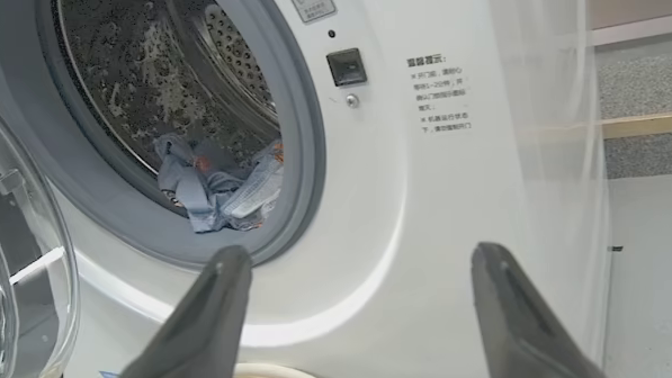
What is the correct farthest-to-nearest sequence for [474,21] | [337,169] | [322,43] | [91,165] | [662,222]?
[662,222] → [91,165] → [337,169] → [322,43] → [474,21]

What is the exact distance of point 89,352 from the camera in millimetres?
692

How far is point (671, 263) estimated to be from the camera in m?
0.755

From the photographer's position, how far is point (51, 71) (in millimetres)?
551

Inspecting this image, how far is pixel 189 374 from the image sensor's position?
0.080 meters

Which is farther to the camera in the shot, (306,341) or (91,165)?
(91,165)

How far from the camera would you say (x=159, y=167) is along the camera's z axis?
62.0cm

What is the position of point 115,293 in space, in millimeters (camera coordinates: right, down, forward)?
(-238, 112, 610)

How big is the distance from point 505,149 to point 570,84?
21.8 centimetres

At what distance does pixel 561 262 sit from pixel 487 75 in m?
0.185

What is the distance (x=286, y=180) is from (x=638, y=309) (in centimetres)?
54.4

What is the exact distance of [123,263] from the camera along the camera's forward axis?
1.963 feet

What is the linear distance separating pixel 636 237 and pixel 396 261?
0.593 meters

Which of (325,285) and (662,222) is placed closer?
(325,285)

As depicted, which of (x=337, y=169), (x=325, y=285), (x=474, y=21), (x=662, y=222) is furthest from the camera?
(x=662, y=222)

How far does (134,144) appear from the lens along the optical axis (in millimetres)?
622

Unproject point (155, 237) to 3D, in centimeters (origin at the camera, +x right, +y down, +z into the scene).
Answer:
(-18.2, 4.9, 56.9)

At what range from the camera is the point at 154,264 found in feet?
1.900

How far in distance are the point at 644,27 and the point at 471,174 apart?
99.8 cm

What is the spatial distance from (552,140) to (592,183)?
22.3 cm

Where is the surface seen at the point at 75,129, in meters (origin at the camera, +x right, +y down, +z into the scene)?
(-0.264, -0.060, 0.572)

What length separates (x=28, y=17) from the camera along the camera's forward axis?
19.89 inches

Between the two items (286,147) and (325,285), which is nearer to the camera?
(286,147)
